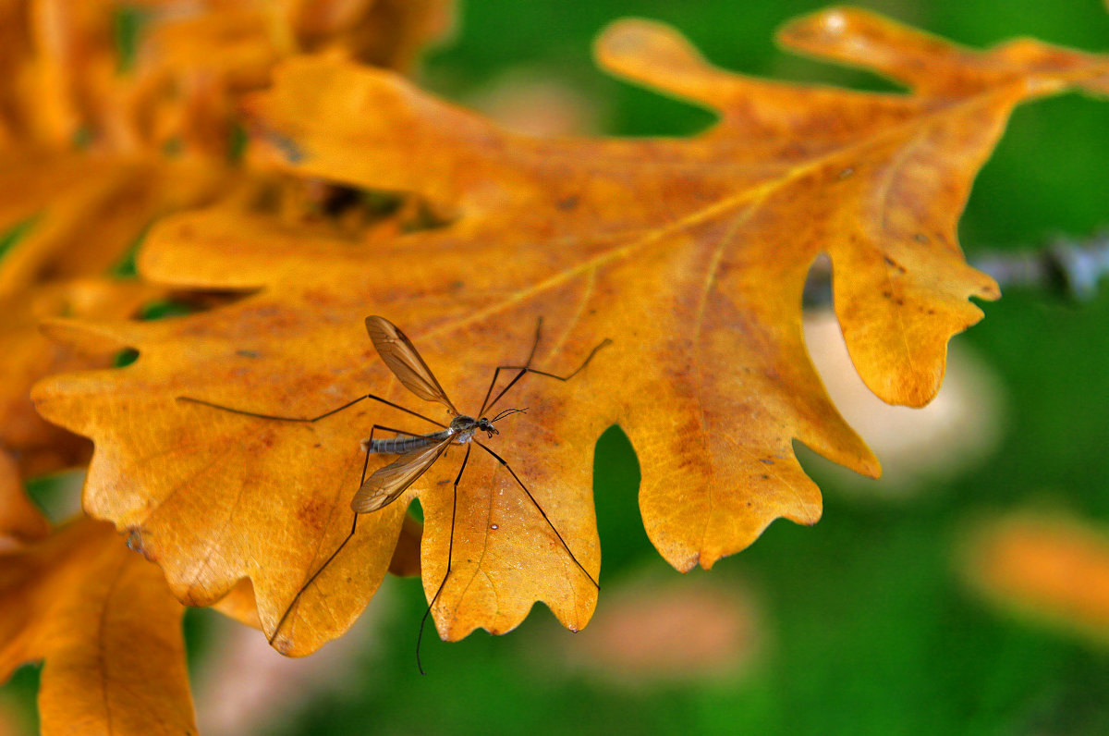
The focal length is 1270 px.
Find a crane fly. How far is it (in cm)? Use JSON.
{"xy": [420, 443], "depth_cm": 13.5}
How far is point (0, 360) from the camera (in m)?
0.153
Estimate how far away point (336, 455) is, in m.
0.134
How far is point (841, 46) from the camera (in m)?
0.173
